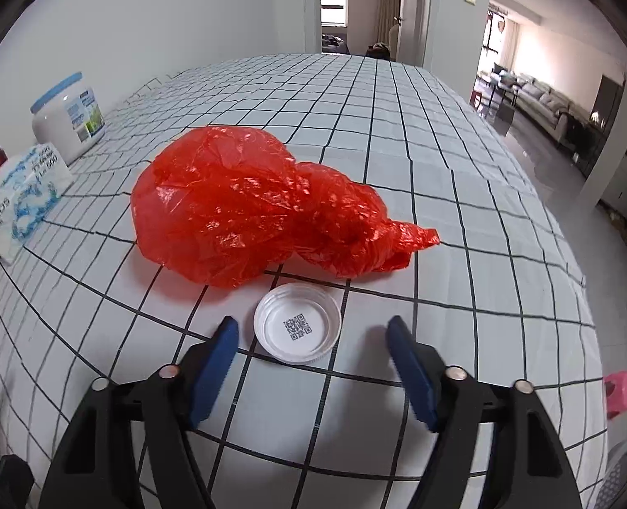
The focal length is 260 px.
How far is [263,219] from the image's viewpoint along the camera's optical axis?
0.301 feet

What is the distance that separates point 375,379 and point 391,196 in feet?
0.418

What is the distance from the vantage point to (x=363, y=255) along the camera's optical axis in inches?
3.63

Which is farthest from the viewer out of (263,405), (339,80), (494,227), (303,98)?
(339,80)

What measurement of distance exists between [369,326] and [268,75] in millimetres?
508

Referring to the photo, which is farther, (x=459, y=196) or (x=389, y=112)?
(x=389, y=112)

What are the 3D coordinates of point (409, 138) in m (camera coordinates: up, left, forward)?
(0.125, -0.103, 0.238)

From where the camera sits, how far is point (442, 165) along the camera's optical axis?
0.207 m

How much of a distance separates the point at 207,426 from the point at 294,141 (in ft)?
0.767

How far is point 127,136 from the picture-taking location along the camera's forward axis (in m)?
0.290

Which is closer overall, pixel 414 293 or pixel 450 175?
pixel 414 293

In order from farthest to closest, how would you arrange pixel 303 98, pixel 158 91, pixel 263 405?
1. pixel 158 91
2. pixel 303 98
3. pixel 263 405

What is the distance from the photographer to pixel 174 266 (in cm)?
10.0

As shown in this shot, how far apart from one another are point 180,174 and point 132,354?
100 millimetres

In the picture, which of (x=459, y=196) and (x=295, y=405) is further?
(x=459, y=196)

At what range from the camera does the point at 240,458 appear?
0.080 m

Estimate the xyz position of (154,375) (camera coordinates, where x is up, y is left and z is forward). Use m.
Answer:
(-0.040, 0.053, 0.066)

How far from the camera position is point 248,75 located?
1.434 feet

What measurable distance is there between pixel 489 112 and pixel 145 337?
4.126 m

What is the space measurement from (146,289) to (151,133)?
0.271 m

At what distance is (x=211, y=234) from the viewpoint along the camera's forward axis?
3.54 inches

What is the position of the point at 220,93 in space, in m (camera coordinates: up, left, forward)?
(0.280, 0.159, 0.356)

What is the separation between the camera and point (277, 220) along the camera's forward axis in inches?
3.63
